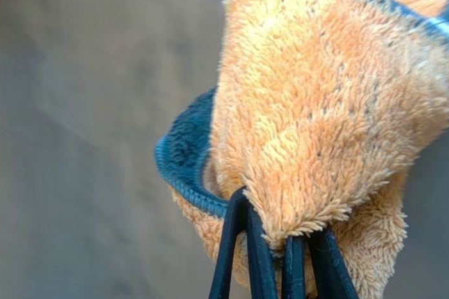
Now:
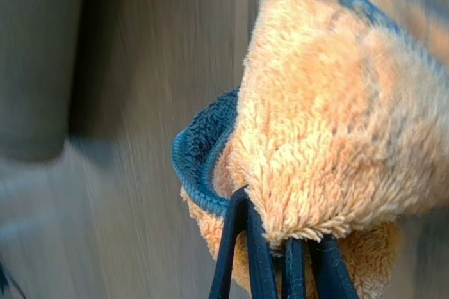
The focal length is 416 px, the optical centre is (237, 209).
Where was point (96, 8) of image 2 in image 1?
out of view
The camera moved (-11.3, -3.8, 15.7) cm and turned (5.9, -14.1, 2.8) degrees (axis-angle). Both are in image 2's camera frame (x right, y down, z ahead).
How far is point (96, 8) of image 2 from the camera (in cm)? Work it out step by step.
Same point in image 1: out of view, so can't triangulate
Depth ≈ 32.8 cm
